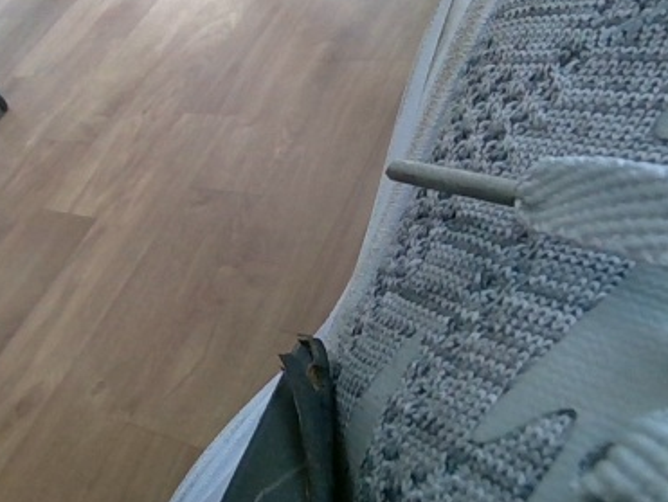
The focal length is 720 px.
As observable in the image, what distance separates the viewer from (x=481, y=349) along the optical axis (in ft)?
0.252

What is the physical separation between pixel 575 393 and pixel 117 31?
4.395 ft

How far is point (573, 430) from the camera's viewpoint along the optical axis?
0.222 feet

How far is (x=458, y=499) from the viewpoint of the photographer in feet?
0.229

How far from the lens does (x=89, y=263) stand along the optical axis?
34.33 inches

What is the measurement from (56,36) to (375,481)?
145.1cm

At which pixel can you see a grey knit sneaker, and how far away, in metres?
[589,123], 0.083 metres

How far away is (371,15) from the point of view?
103.2 cm

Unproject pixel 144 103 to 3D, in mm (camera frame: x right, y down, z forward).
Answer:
(-292, -228, 1076)

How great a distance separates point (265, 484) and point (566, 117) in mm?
53

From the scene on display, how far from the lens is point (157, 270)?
82.7 cm

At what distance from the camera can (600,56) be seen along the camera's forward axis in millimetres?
86

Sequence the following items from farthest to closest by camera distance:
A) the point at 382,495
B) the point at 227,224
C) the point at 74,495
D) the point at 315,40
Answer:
the point at 315,40, the point at 227,224, the point at 74,495, the point at 382,495

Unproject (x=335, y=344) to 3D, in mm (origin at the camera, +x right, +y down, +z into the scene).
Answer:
(0, 12, 95)

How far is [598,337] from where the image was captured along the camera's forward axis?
7.1 centimetres

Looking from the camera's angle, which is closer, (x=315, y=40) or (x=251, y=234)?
(x=251, y=234)

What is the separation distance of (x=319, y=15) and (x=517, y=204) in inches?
41.85

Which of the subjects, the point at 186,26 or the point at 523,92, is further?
the point at 186,26
